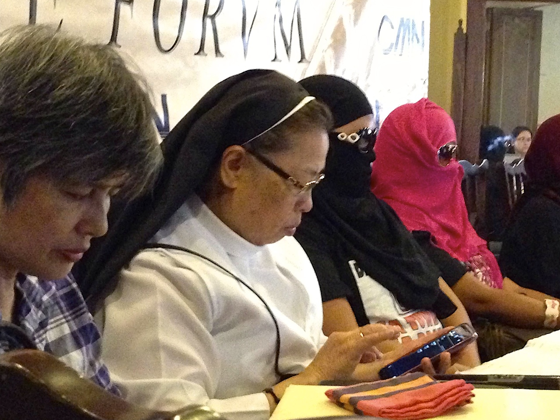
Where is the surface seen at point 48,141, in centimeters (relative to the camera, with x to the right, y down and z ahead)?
(-26, -8, 80)

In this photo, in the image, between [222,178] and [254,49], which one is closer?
[222,178]

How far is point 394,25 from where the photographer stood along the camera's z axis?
2.92 metres

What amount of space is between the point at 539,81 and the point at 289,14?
8.01ft

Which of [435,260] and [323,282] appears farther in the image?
[435,260]

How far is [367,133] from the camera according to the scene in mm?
1994

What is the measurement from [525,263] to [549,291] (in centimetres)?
14

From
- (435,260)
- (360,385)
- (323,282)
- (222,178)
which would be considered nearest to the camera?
(360,385)

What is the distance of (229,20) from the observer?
1.92m

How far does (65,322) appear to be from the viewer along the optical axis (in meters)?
1.06

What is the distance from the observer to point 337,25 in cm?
245

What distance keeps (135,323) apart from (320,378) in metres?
0.37

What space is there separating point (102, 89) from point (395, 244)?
1370 millimetres

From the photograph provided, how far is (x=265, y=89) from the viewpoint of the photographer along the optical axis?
137cm

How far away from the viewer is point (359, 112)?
1.97 meters

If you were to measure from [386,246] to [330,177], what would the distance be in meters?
0.25

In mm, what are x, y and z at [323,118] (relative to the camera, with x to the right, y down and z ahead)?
(87, -179, 1429)

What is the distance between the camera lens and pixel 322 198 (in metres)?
1.98

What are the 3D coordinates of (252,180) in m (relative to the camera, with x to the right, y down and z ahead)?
(-0.05, -0.06, 1.37)

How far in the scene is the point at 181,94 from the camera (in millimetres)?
1793

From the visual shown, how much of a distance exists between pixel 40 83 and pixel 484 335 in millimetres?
1856

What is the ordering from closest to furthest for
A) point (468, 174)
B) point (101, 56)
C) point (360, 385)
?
point (101, 56) → point (360, 385) → point (468, 174)
